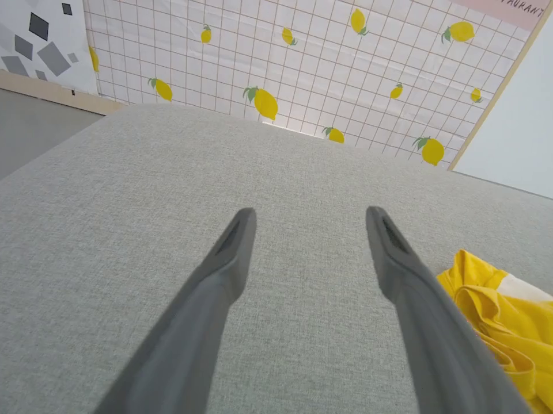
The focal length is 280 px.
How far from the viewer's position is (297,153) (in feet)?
1.23

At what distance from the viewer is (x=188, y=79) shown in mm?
896

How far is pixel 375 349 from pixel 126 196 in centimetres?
24.1

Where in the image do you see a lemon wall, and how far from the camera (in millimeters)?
(307, 69), 816 millimeters

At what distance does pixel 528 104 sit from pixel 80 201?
1328 millimetres

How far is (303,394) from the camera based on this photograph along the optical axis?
6.50 inches

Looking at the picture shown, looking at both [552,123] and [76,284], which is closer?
[76,284]

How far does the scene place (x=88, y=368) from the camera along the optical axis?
162 mm

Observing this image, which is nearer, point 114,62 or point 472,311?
point 472,311

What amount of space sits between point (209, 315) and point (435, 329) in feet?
0.17

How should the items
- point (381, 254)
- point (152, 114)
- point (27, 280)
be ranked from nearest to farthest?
point (381, 254)
point (27, 280)
point (152, 114)

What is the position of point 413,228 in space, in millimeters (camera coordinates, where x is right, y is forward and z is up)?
(145, 285, -23)

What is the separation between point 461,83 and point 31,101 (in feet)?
4.74

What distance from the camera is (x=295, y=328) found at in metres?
0.19

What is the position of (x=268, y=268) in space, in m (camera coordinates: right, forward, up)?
(-0.006, 0.223, -0.048)

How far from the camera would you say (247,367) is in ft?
0.56

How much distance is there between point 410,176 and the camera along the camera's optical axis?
388 mm

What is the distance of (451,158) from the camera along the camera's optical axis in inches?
35.75
